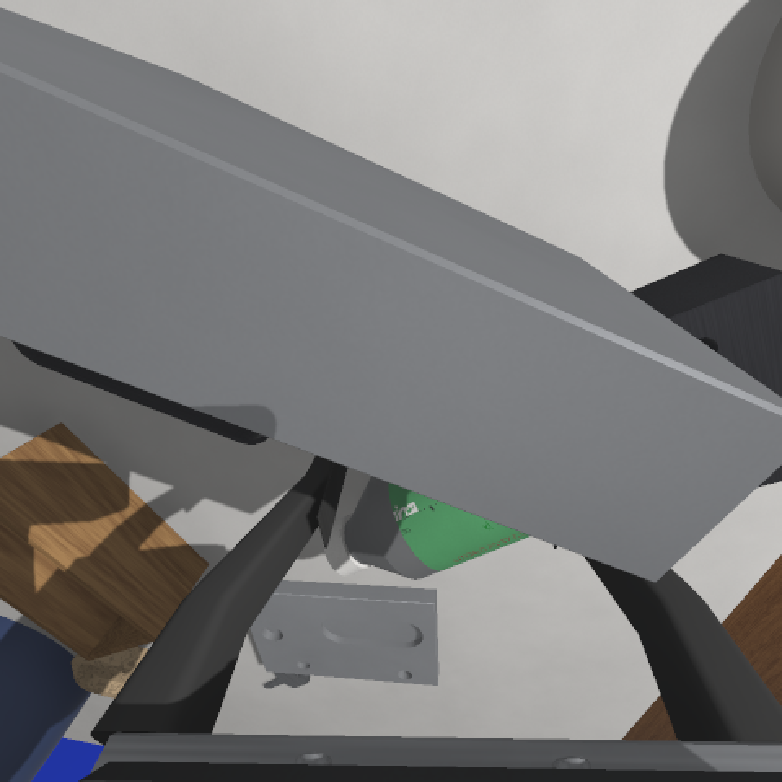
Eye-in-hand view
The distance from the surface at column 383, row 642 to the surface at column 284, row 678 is 118 millimetres.
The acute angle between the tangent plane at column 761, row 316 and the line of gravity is 90 degrees.
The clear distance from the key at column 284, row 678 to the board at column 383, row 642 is 8 millimetres.
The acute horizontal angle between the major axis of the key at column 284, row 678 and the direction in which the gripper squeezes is 35 degrees.
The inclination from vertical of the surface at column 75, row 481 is 0 degrees.
